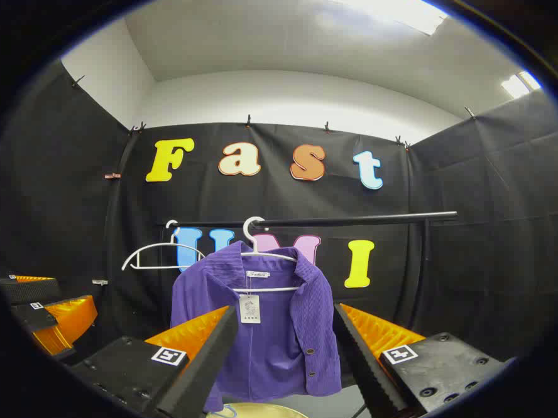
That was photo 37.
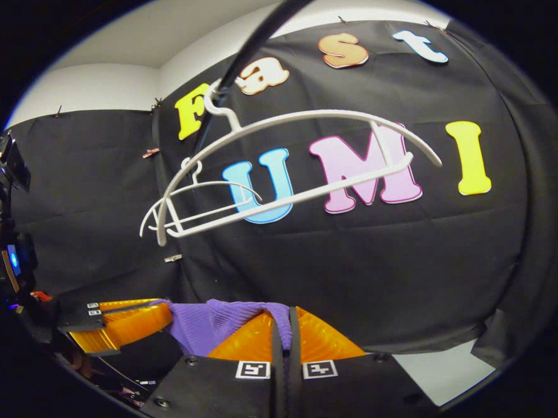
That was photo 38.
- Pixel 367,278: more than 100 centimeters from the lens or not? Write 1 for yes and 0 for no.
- 0
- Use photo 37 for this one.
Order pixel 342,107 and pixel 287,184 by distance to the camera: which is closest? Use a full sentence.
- Looking at pixel 342,107 and pixel 287,184, the camera sits closer to pixel 287,184.
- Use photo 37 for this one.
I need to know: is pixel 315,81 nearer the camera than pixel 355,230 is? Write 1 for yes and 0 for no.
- 0
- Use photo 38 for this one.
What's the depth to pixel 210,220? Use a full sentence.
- Looking through the camera, pixel 210,220 is about 92.0 centimeters away.
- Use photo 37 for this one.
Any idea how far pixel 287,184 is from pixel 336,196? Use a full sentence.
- The estimated distance from pixel 336,196 to pixel 287,184 is 27.3 centimeters.
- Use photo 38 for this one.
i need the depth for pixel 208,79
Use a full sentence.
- Relative to the camera, pixel 208,79 sits at a depth of 78.4 centimeters.
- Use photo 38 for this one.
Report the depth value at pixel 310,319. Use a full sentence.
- The camera sees pixel 310,319 at a depth of 11.1 centimeters.
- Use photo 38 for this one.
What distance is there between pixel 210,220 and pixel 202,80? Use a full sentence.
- Measured in 3D, the distance from pixel 210,220 to pixel 202,80 is 85.8 centimeters.
